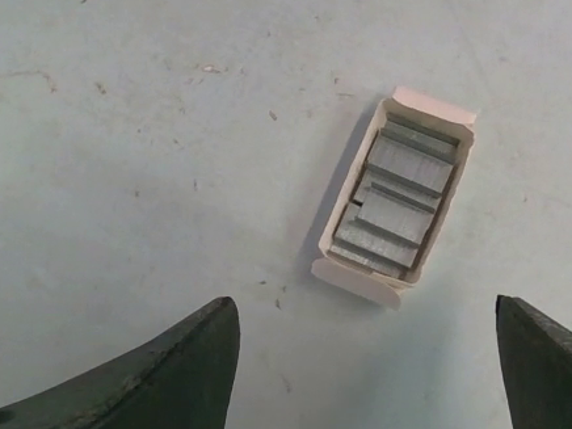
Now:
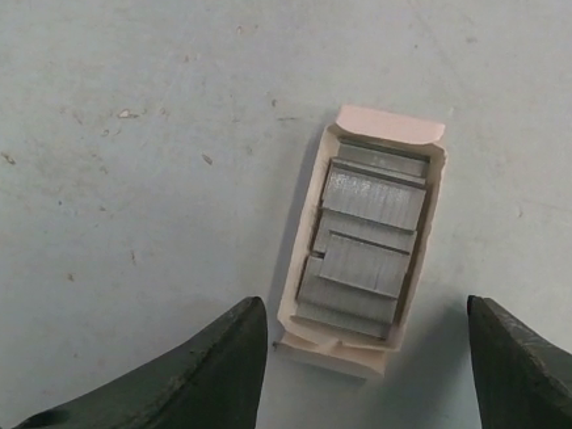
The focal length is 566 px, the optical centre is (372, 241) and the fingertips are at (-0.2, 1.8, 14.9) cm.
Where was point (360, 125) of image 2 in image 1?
[412, 101]
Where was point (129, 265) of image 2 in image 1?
[190, 190]
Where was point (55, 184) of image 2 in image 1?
[138, 115]
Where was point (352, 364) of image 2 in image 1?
[374, 288]
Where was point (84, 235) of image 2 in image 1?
[155, 160]
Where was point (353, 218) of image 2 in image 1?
[392, 176]
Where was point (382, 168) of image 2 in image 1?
[420, 142]
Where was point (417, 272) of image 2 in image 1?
[438, 228]
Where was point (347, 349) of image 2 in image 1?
[370, 280]
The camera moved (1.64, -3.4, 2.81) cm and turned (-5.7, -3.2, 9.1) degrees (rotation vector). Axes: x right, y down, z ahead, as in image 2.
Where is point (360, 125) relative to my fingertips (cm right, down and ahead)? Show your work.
Same point in image 1: (412, 101)
Lens distortion: small
Without the rotation = (412, 101) rotated by (5.7, 3.2, -9.1) degrees = (417, 32)
Parallax in y = 32 - 125 = -93 px
Pixels from centre = 32 - 241 = -209 px
Depth = (focal length * move down - pixels from centre * move ahead) / parallax = (566 * (-3.4) - (-209) * 2.81) / (-93) = (-1924.4 - (-587.29)) / (-93) = -1337.11 / (-93) = 14.4 cm
Right of the camera = (x - centre x) * depth / focal length = (360 - 372) * 14.4 / 566 = -0.3 cm
Down from the camera = (y - centre y) * depth / focal length = (125 - 241) * 14.4 / 566 = -3.0 cm
Offset = (right, down, depth) - fingertips = (-0.3, -3.0, 14.4) - (-0.2, 1.8, 14.9) = (-0.1, -4.8, -0.5) cm
Is that point where the fingertips would close? no
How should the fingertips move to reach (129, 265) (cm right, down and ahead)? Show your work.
Same point in image 1: (190, 190)
Lens distortion: small
Without the rotation = (190, 190) rotated by (5.7, 3.2, -9.1) degrees = (212, 161)
Parallax in y = 161 - 265 = -104 px
Pixels from centre = 161 - 241 = -80 px
Depth = (focal length * move down - pixels from centre * move ahead) / parallax = (566 * (-3.4) - (-80) * 2.81) / (-104) = (-1924.4 - (-224.8)) / (-104) = -1699.6 / (-104) = 16.3 cm
Right of the camera = (x - centre x) * depth / focal length = (129 - 372) * 16.3 / 566 = -7.0 cm
Down from the camera = (y - centre y) * depth / focal length = (265 - 241) * 16.3 / 566 = 0.7 cm
Offset = (right, down, depth) - fingertips = (-7.0, 0.7, 16.3) - (-0.2, 1.8, 14.9) = (-6.8, -1.1, 1.4) cm
Is that point where the fingertips would close? no
